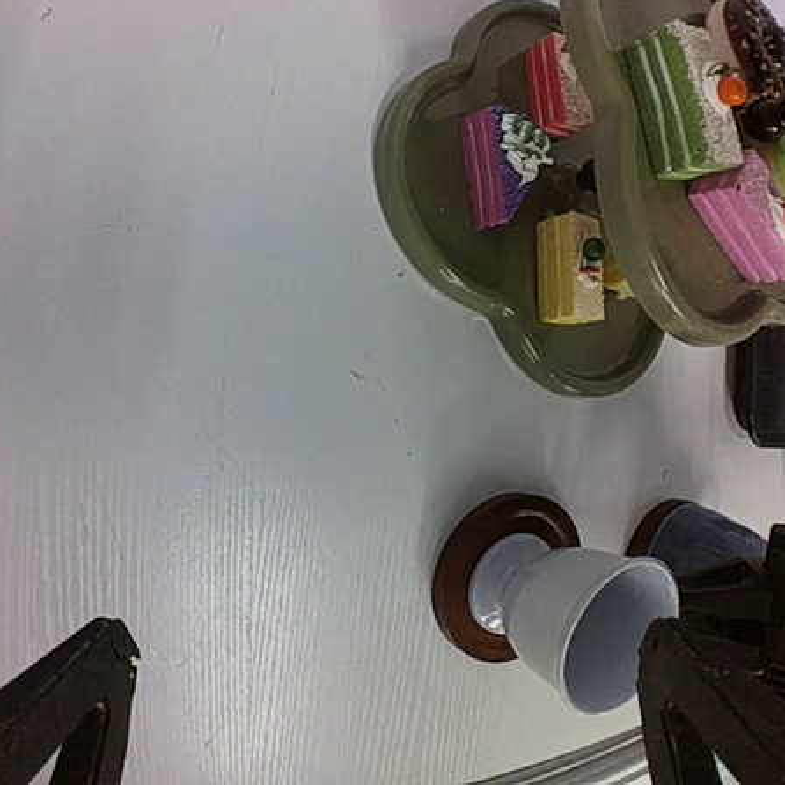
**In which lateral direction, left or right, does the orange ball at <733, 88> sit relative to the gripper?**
right

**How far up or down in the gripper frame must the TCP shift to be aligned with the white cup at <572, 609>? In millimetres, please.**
down: 127

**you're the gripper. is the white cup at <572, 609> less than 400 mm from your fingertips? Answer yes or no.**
Yes.

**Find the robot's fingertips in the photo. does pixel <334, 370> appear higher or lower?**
Higher.

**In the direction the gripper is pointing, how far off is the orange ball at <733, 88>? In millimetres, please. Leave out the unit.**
171

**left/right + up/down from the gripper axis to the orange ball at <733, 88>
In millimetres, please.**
right: 143 / up: 99

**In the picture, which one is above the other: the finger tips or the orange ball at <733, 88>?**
The orange ball at <733, 88>.

